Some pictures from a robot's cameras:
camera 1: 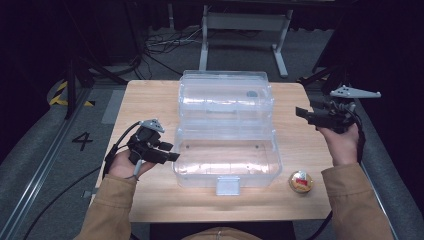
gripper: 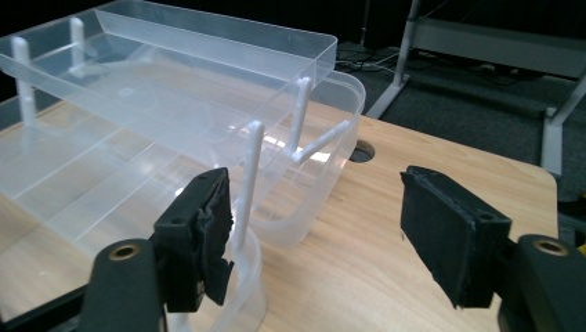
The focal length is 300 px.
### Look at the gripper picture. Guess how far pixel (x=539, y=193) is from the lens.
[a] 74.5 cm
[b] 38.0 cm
[b]

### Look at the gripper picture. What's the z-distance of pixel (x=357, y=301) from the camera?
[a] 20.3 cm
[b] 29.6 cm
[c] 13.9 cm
[b]

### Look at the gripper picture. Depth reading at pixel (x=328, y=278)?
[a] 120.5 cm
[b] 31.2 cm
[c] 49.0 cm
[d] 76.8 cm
[b]

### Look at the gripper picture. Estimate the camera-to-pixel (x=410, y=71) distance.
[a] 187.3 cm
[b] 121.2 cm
[a]

